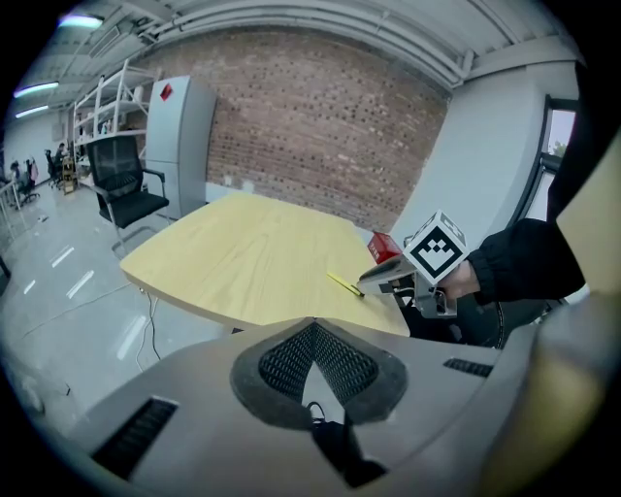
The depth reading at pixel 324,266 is 1.1 feet.
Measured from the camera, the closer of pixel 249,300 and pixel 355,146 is pixel 249,300.
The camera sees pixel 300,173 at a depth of 5.1 feet.
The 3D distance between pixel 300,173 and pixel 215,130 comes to 3.8 feet.
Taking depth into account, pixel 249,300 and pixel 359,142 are 5.8 feet apart.
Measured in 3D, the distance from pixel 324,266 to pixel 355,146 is 5.2 feet.
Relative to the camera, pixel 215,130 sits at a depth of 4.1 feet.
